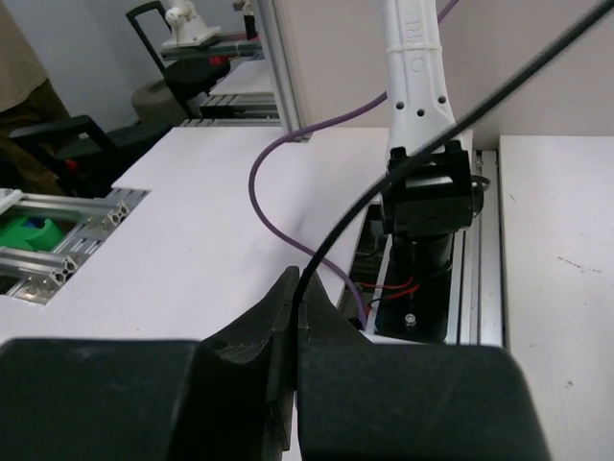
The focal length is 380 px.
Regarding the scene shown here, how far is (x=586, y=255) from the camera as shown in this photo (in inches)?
15.96

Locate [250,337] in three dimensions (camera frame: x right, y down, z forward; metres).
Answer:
(-0.014, 0.023, 0.079)

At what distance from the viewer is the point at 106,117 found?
8.027 feet

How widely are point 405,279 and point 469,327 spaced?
8.1 centimetres

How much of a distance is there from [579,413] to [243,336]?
13.37 inches

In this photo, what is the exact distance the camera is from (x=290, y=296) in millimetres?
109

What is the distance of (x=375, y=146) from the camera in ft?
2.054

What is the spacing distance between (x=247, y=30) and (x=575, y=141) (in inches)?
36.37

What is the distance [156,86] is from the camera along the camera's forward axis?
209.5cm

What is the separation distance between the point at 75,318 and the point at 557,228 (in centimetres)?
59.4

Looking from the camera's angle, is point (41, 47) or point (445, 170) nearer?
point (445, 170)

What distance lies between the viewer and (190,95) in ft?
5.250

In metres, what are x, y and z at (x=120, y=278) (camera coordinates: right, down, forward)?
(-0.261, 0.067, 0.500)

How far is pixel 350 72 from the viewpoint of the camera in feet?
1.965

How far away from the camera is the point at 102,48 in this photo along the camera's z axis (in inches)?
92.75

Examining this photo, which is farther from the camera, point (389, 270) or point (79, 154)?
point (79, 154)

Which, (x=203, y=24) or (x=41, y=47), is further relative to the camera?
(x=41, y=47)
